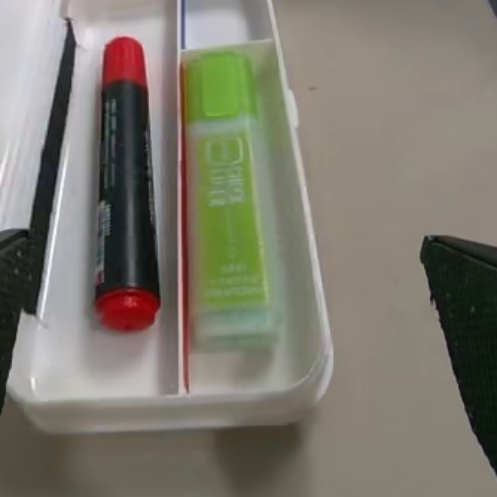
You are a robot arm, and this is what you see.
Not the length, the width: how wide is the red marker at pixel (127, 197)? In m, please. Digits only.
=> 0.017
